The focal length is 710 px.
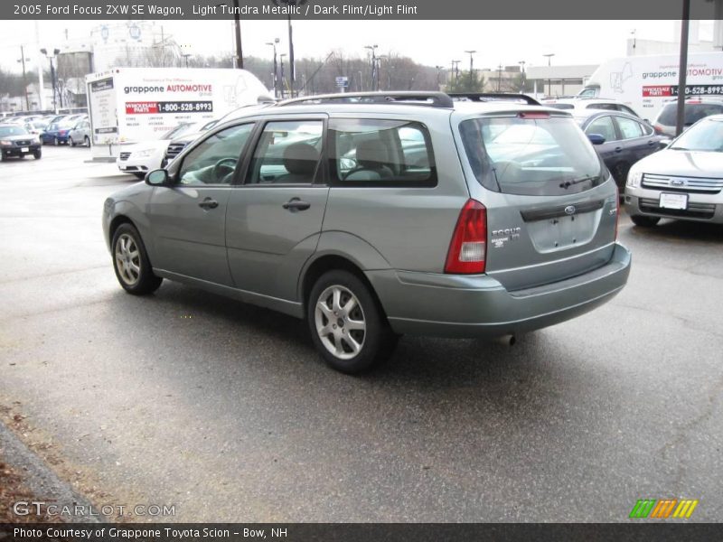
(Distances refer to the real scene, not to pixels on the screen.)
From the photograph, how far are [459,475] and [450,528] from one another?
0.46 metres

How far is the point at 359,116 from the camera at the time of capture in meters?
4.62

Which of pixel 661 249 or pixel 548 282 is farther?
pixel 661 249

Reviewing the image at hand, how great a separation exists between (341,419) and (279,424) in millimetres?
349

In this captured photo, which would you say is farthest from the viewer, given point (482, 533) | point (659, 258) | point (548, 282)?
point (659, 258)

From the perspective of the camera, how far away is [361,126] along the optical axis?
181 inches

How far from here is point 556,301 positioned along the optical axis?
4266 mm

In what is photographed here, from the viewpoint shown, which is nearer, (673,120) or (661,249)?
(661,249)

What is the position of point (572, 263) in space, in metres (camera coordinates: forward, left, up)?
(4.49, -1.33, 0.05)

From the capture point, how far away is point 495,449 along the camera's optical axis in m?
3.68

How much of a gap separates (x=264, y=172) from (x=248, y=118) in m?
0.55

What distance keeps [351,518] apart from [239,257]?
2.64 m

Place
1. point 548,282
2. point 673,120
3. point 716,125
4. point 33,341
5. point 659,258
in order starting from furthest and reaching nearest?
point 673,120 > point 716,125 > point 659,258 > point 33,341 > point 548,282

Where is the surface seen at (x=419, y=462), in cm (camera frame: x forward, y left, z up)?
(356, -29, -96)

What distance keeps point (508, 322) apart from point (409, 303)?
58 cm

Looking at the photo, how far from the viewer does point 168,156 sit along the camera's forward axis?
1780cm

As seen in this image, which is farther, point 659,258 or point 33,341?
point 659,258

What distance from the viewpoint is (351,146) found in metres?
4.62

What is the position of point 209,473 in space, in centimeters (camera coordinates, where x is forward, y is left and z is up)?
(346, 74, -99)

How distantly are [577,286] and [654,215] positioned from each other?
555 cm

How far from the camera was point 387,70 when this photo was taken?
49.2m

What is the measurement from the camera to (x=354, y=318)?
4586mm

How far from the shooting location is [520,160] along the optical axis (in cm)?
431
